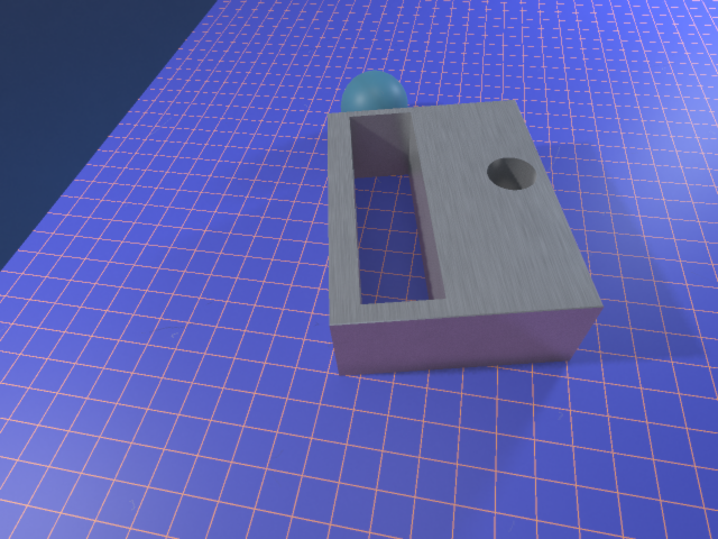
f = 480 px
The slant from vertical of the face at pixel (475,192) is 90°.
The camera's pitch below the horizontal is 52°.
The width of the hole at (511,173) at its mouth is 31 millimeters.
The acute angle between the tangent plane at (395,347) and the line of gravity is 0°.
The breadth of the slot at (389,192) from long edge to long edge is 44 millimeters.
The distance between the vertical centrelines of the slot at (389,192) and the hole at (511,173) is 78 millimeters.
